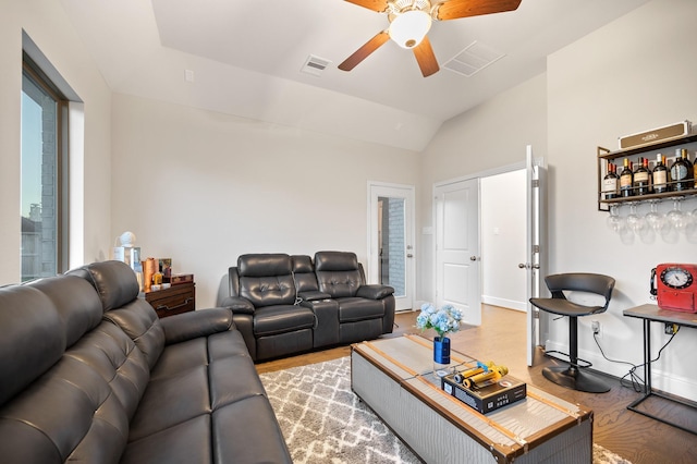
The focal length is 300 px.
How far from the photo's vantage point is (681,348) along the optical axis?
224cm

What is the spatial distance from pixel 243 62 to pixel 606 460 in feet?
13.8

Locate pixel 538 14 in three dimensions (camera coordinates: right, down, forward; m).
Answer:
(1.58, -1.80, 2.49)

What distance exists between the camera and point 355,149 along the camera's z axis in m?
4.71

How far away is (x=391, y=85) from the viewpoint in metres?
3.66

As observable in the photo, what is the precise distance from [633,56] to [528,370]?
2.84 metres

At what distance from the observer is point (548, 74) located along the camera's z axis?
3125 millimetres

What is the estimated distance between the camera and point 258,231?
3957 millimetres

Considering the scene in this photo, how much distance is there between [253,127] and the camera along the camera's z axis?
12.9 feet

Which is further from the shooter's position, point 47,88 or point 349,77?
point 349,77

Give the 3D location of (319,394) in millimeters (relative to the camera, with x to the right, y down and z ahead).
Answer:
(-215, 1214, 2242)

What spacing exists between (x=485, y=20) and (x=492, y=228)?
12.8 ft

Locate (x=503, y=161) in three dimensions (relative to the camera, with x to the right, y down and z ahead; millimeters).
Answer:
(1985, -899, 3846)

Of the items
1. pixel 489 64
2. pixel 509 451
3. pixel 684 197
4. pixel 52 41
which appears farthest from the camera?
pixel 489 64

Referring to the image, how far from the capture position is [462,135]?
4.45m

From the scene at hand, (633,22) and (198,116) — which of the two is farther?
(198,116)

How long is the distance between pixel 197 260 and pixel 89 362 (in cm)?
253

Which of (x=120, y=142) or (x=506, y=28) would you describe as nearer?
(x=506, y=28)

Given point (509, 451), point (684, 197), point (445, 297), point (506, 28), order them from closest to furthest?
point (509, 451) → point (684, 197) → point (506, 28) → point (445, 297)

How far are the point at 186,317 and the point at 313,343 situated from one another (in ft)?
4.21

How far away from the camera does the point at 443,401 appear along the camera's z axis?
1407 mm

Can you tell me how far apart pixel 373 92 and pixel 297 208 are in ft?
5.98

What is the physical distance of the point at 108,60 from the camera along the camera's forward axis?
2740 millimetres
